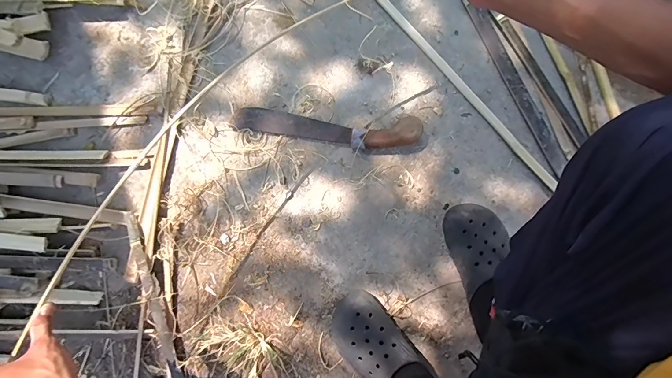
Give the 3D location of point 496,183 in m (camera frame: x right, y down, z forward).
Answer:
(0.348, -0.012, 0.730)

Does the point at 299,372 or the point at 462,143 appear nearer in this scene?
the point at 299,372

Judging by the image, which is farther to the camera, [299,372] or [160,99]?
[160,99]

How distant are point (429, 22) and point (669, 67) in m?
0.541

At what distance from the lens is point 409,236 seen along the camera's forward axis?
0.708m

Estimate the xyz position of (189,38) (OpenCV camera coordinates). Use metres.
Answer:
(-0.332, -0.341, 0.761)

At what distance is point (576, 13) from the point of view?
378 mm

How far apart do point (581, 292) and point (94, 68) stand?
994mm

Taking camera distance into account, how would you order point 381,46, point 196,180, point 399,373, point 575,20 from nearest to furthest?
1. point 575,20
2. point 399,373
3. point 196,180
4. point 381,46

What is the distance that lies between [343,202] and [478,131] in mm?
339

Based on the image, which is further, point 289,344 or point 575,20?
point 289,344

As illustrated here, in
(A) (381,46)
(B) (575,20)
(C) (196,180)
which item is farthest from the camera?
(A) (381,46)

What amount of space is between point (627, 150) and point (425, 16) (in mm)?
605

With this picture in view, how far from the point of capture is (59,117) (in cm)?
72.9

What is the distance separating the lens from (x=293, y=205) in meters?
0.707

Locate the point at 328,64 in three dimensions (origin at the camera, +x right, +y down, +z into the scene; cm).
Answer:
(-1.8, -28.5, 76.7)

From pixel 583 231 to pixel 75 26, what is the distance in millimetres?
1051

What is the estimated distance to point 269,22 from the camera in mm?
776

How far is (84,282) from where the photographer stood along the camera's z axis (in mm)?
692

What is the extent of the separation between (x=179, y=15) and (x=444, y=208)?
2.417 ft

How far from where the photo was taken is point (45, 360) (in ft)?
1.271

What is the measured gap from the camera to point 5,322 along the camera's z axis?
663 millimetres

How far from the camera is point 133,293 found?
2.246 feet
